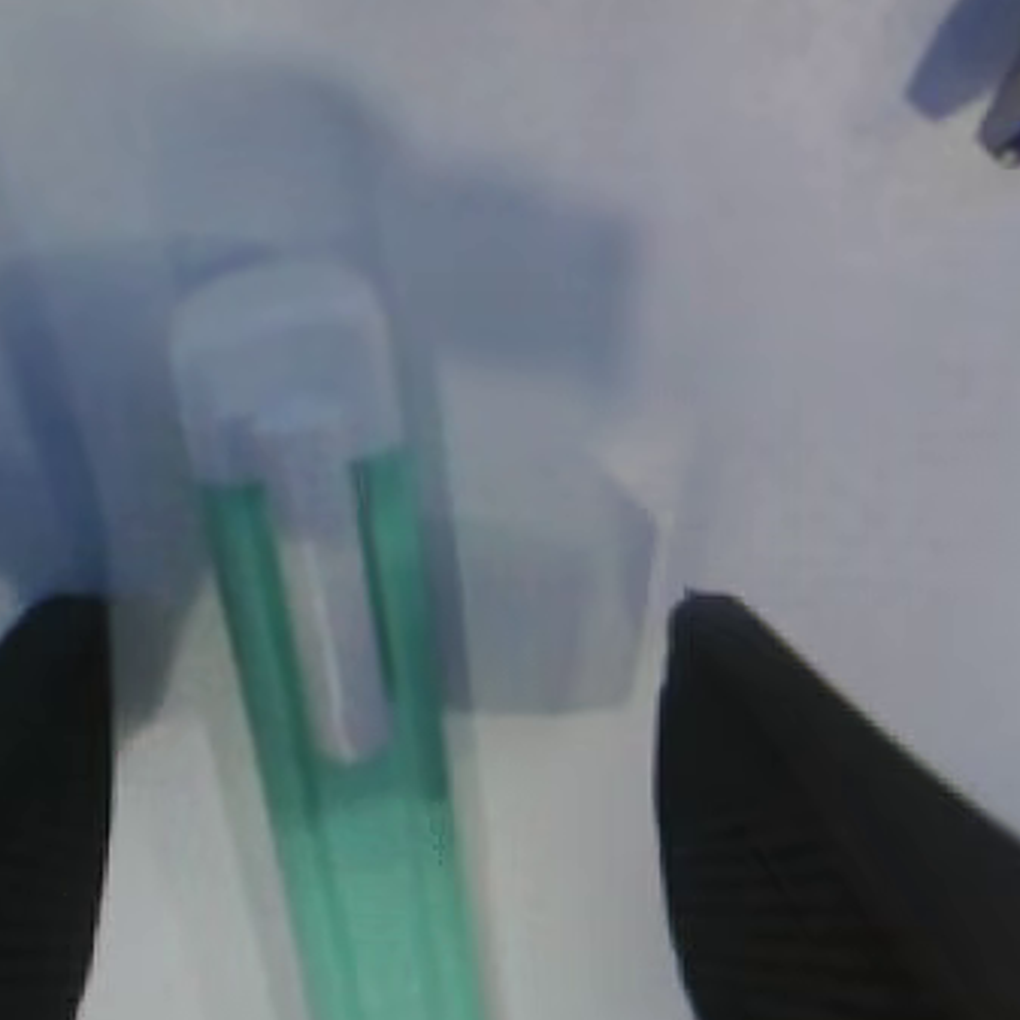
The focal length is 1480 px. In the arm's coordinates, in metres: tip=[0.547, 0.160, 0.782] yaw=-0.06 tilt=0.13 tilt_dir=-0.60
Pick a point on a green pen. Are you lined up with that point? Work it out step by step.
Green pen: pixel (286, 376)
Spot straight below the gripper: (387, 704)
Error right in the image ≈ -0.009 m
Error up in the image ≈ 0.033 m
Image right, in the arm's axes = (cos(yaw), sin(yaw)) = (cos(-0.06), sin(-0.06)) = (0.998, -0.060)
Image up, in the arm's axes = (-sin(yaw), cos(yaw)) = (0.060, 0.998)
Move = error right * image right + error up * image up = -0.009 * (0.998, -0.060) + 0.033 * (0.060, 0.998) = (-0.007, 0.033) m
New position = tip + move = (0.547, 0.160) + (-0.007, 0.033) = (0.540, 0.193) m
Length of the move = sqrt((-0.007)^2 + 0.033^2) = 0.034 m
Lined up (within 0.02 m)? 0.034 >= 0.02, so no
